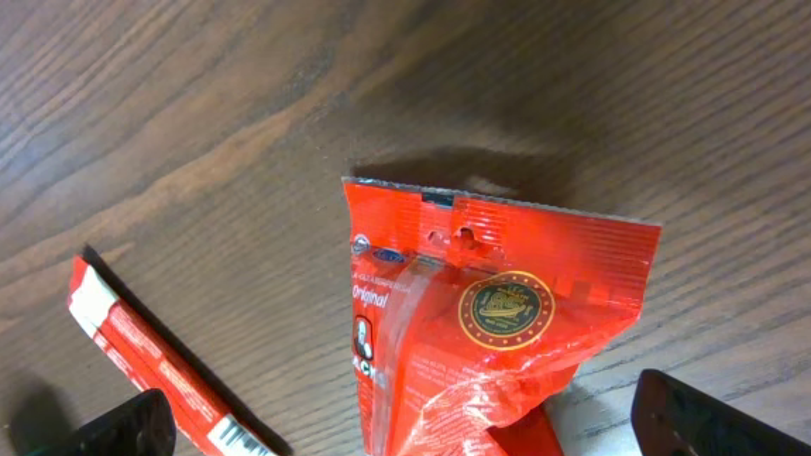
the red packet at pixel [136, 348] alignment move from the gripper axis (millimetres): left by 131, down by 71
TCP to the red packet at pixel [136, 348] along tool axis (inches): 5
